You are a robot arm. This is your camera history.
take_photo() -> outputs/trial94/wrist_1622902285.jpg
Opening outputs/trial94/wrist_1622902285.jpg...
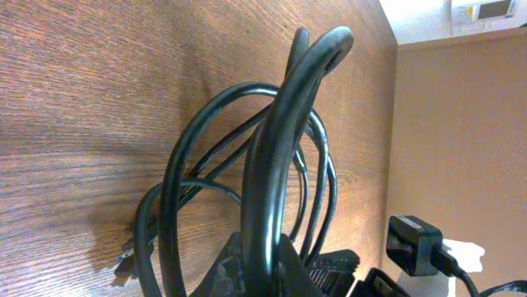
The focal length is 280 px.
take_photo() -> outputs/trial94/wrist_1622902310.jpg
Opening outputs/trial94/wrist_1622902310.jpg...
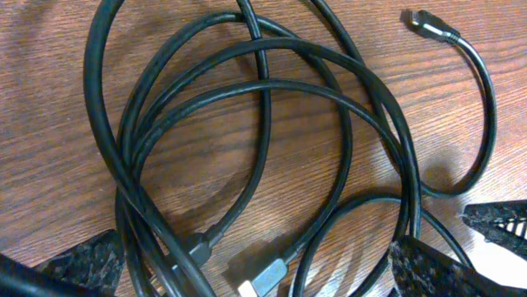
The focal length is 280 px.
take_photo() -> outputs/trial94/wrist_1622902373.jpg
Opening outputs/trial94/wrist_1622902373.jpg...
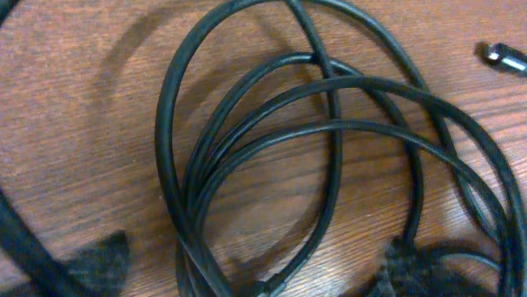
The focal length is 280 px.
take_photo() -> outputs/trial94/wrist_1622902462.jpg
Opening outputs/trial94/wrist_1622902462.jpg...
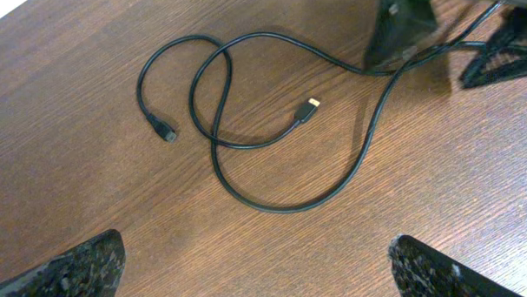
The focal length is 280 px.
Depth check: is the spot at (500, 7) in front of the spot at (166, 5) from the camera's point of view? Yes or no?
yes
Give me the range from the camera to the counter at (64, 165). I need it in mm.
337 millimetres
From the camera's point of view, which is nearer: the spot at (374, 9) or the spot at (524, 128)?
the spot at (524, 128)
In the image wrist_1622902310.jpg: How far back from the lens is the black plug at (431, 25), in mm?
201 millimetres
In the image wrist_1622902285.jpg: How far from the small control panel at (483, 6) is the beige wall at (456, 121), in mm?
292 millimetres
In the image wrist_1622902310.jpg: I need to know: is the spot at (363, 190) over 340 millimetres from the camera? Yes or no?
no
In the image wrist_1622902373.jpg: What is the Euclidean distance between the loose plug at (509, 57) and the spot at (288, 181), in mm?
171 millimetres
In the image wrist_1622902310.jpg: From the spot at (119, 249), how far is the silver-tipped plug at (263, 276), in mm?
71 millimetres
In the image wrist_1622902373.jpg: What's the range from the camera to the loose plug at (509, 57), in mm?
180 millimetres
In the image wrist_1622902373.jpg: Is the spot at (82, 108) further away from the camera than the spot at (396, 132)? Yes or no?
no
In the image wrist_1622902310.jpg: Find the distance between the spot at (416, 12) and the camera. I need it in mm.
202 millimetres
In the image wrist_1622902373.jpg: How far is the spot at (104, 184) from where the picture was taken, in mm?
111 millimetres
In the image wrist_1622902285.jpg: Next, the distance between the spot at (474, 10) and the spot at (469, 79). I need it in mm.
196 millimetres
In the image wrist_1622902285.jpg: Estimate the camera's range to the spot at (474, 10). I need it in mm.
657 millimetres
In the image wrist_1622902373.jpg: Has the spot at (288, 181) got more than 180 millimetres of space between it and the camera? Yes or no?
no
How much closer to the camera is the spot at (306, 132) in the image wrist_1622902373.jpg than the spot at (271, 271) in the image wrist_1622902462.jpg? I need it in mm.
120 millimetres
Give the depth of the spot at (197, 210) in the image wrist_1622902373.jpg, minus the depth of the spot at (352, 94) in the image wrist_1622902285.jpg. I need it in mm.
-408 millimetres
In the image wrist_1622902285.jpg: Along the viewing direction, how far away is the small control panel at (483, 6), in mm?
638 millimetres
